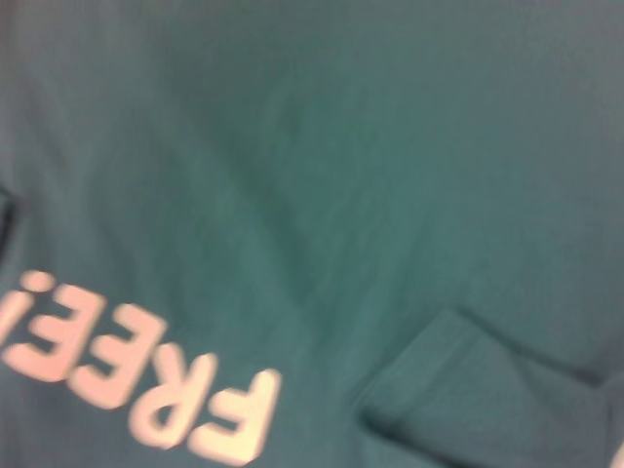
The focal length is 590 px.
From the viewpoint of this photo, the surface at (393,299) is 306 millimetres away.
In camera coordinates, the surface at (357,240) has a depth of 325 millimetres.
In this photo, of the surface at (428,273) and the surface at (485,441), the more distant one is the surface at (428,273).
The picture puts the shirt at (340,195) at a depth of 340 millimetres.
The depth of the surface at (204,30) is 421 millimetres.
